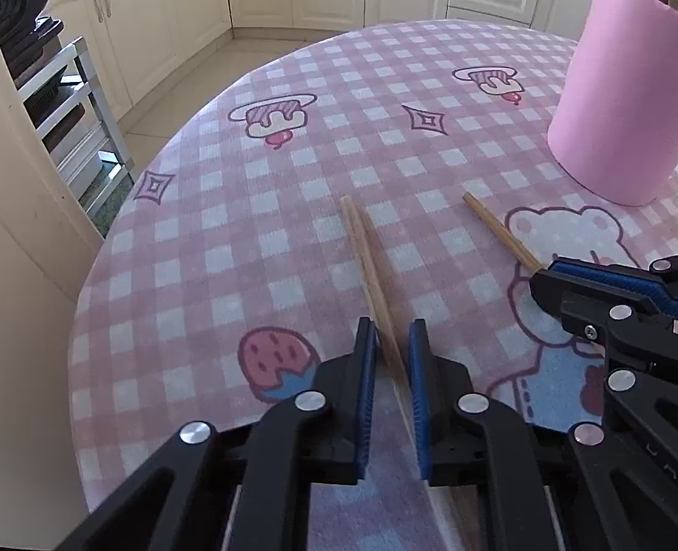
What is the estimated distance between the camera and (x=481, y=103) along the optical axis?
0.202m

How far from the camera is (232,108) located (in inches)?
8.19

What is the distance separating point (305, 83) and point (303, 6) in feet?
6.007

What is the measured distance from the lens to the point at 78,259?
23.4cm

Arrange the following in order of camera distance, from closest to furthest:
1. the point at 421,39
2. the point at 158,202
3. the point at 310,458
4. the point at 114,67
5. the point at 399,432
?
1. the point at 310,458
2. the point at 399,432
3. the point at 158,202
4. the point at 421,39
5. the point at 114,67

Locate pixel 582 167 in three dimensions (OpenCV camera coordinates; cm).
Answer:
(12.5, -5.4, 15.8)

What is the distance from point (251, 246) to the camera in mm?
152

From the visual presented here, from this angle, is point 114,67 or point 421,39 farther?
point 114,67

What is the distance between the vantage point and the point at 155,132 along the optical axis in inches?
53.14

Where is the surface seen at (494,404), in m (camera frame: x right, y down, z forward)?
(0.033, 0.030, 0.075)

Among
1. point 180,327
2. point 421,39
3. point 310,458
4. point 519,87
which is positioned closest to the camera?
point 310,458

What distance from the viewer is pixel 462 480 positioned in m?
0.067

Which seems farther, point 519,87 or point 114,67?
point 114,67

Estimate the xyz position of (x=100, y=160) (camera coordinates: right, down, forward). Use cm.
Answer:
(-55.9, -24.2, 70.5)

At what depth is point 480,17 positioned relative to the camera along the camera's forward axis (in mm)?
1324

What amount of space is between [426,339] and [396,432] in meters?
0.032

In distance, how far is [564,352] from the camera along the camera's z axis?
0.390 feet

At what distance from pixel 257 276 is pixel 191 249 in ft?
0.113

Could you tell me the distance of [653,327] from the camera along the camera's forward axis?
0.075 metres

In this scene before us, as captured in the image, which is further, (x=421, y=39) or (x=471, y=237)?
(x=421, y=39)

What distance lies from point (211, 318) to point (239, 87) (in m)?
0.165

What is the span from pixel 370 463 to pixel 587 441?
6.7 centimetres

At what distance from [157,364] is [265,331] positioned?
4.4cm
